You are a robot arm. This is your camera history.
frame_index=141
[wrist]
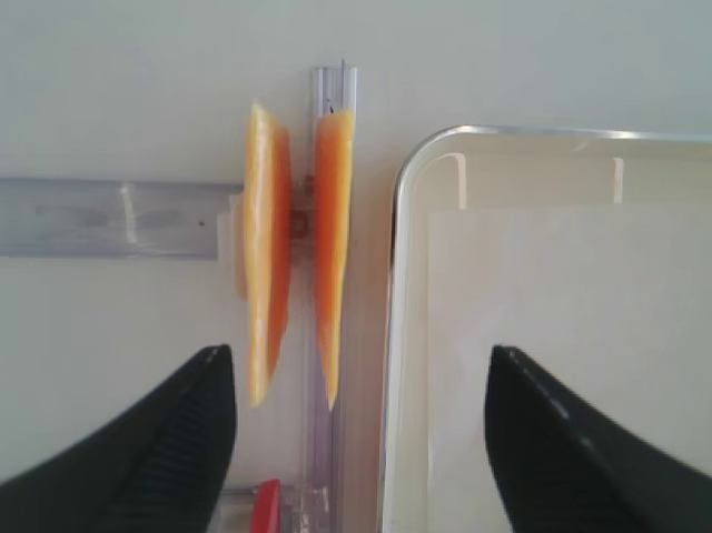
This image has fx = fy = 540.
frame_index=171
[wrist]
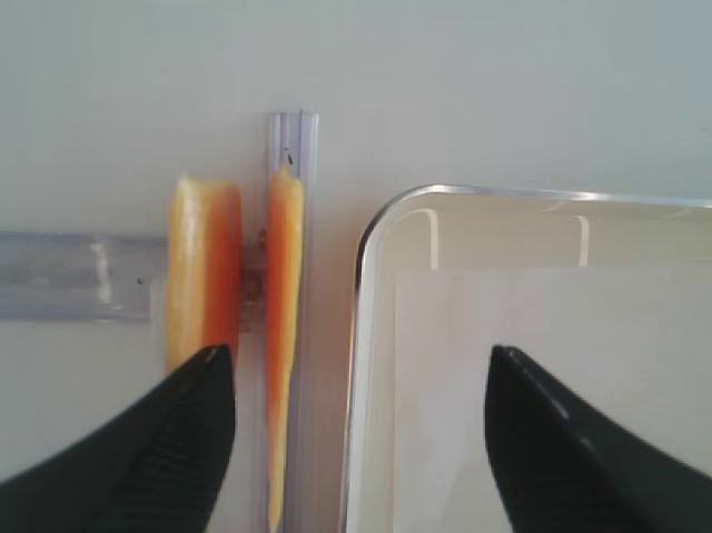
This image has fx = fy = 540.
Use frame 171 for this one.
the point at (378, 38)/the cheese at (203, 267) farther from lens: The point at (378, 38)
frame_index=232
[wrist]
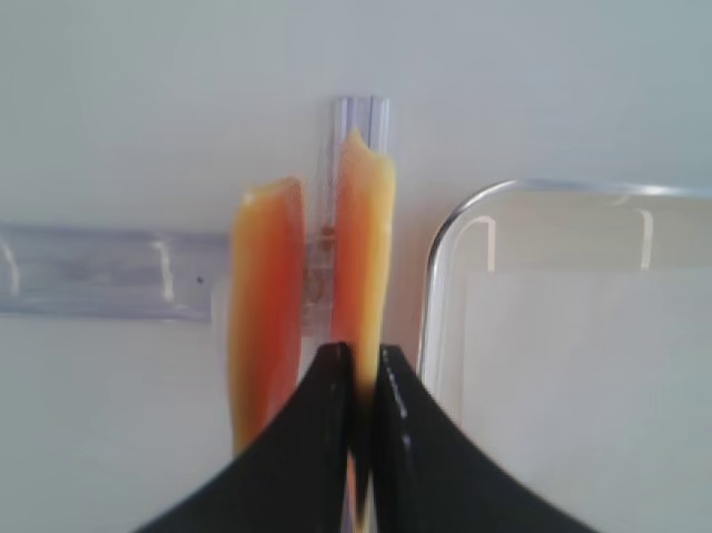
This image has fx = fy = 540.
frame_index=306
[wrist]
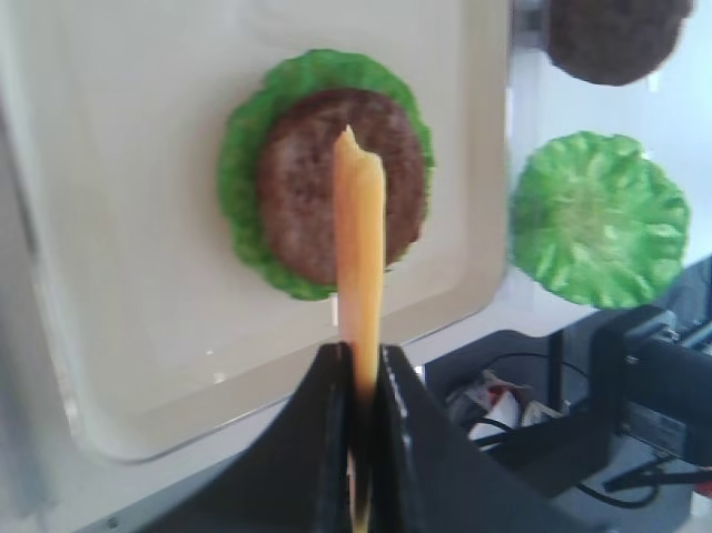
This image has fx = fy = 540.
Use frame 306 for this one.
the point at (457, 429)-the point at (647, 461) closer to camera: The point at (457, 429)
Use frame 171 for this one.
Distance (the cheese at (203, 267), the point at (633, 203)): 6.9 inches
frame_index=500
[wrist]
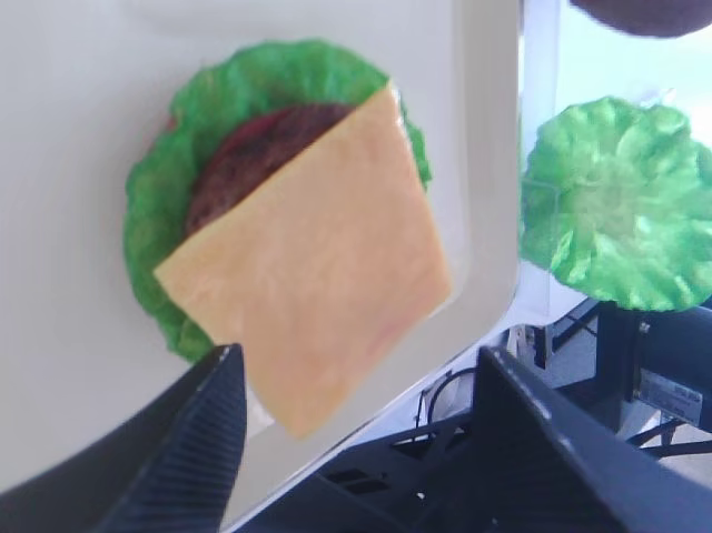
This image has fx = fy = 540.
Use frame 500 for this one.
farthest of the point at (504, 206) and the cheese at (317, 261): The point at (504, 206)
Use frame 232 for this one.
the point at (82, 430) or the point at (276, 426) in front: The point at (276, 426)
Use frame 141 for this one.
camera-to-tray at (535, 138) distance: 9.1 inches
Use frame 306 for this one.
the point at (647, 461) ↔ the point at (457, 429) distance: 20.8 inches
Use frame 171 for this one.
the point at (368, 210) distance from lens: 8.7 inches
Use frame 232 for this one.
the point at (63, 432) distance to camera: 8.8 inches
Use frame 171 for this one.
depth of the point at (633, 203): 8.7 inches
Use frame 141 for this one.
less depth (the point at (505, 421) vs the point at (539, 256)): The point at (505, 421)
